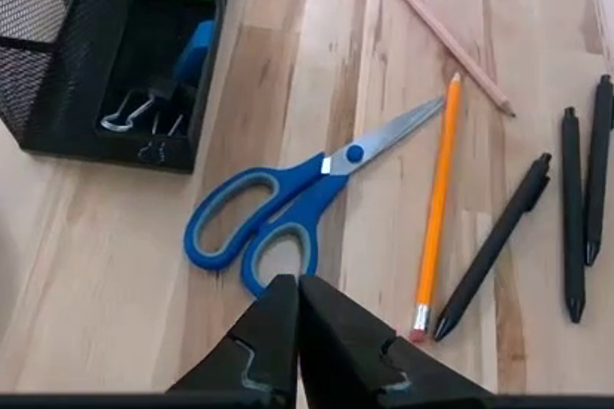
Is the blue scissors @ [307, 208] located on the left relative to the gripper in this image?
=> no
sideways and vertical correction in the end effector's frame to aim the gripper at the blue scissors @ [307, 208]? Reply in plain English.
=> The in-plane displacement from the gripper axis to the blue scissors @ [307, 208] amounts to 0.015 meters to the right and 0.034 meters down.
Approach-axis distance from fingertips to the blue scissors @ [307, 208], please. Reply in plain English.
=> The forward distance from the fingertips along the tool axis to the blue scissors @ [307, 208] is 0.162 meters.
